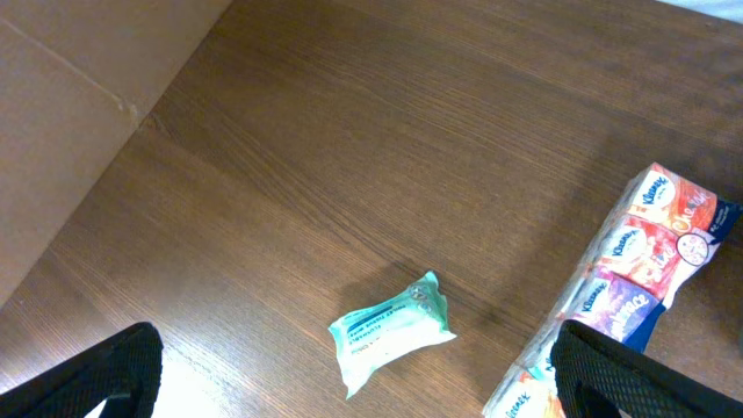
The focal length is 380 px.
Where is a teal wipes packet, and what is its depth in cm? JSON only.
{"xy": [389, 329], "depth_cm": 33.7}
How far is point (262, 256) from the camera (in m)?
0.428
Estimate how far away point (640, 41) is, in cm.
41.9
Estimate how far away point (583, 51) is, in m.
0.429
